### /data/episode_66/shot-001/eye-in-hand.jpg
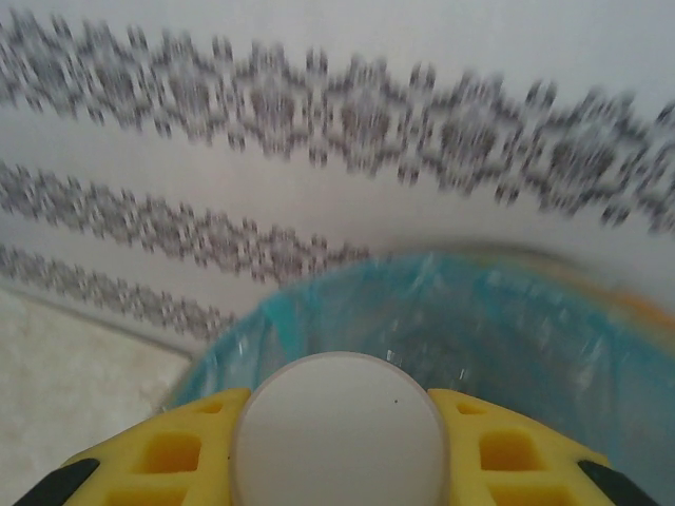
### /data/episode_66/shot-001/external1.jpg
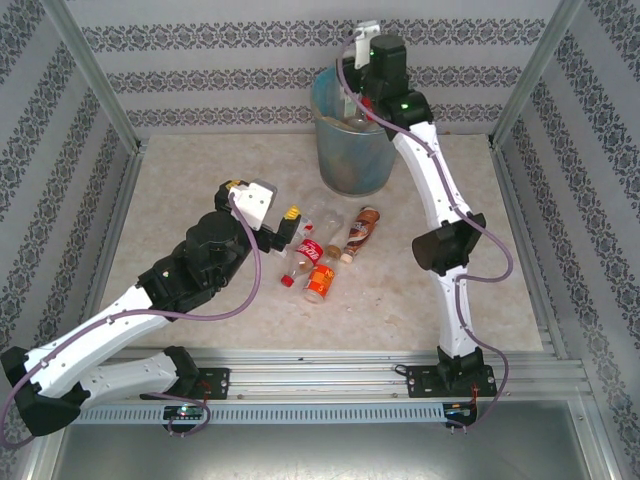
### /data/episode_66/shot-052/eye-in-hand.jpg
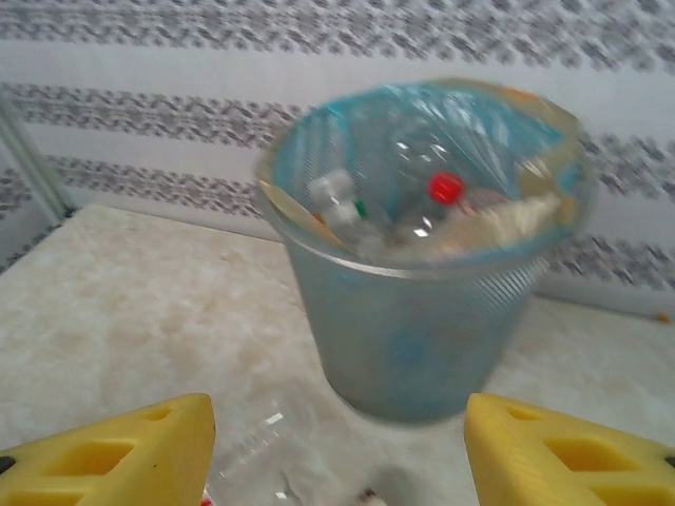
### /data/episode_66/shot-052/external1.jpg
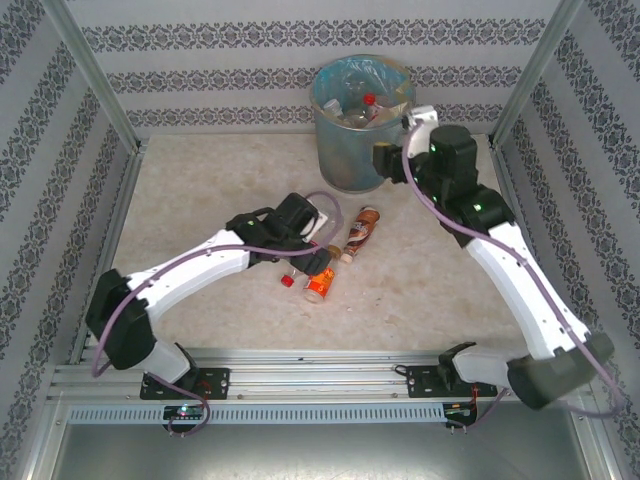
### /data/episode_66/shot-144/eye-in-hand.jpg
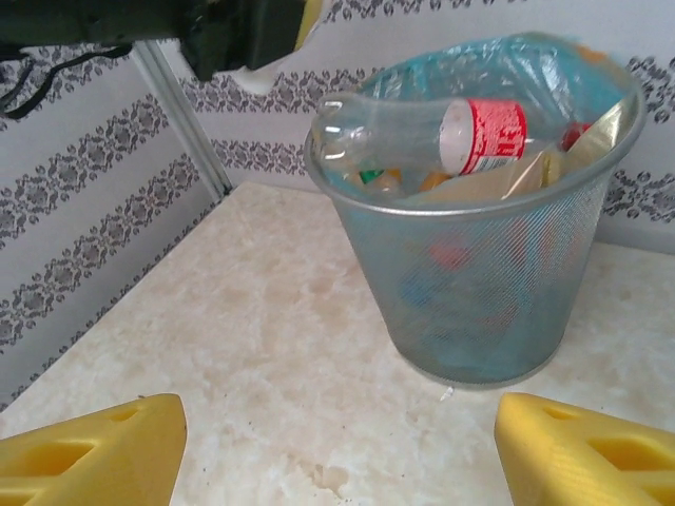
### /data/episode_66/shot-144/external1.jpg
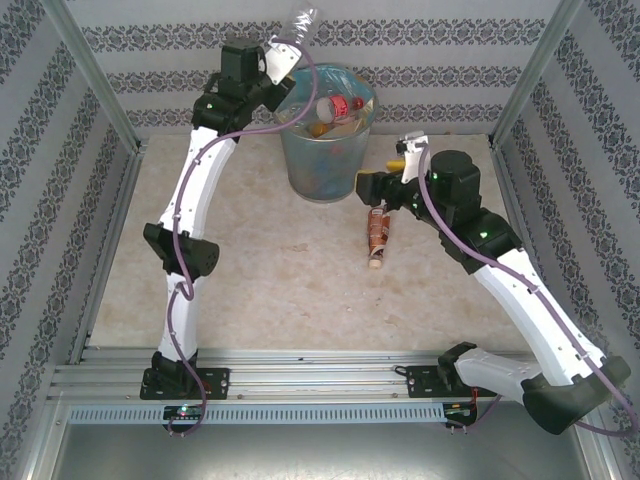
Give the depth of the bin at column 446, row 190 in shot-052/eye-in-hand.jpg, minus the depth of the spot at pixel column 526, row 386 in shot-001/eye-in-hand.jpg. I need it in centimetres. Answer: 13.3
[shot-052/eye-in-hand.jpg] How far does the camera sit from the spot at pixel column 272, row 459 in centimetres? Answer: 44.7
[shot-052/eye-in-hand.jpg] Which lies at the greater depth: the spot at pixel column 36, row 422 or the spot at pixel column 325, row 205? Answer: spot at pixel column 36, row 422
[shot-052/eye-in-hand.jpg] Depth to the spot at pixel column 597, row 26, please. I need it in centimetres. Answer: 36.6
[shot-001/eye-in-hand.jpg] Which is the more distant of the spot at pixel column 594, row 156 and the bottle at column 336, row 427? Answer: spot at pixel column 594, row 156
